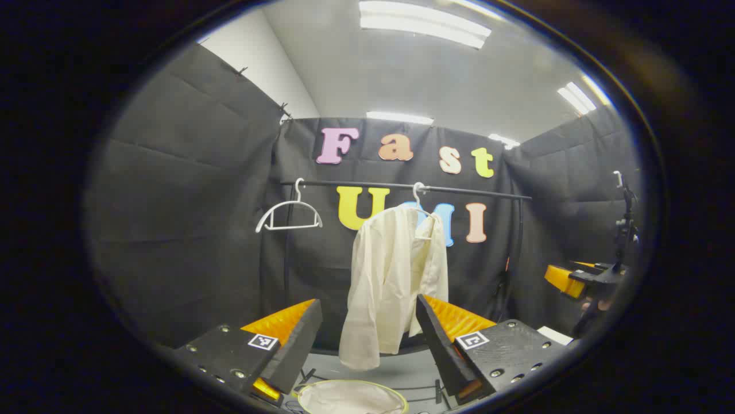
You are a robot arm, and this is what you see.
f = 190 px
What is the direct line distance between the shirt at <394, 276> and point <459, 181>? 106.4 cm.
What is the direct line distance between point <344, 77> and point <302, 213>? 227.2 cm.
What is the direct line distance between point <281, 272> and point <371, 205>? 81.2 cm.
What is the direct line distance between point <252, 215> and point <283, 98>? 164.8 cm.
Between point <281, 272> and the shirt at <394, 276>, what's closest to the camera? The shirt at <394, 276>.
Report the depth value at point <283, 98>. 161.7 cm.
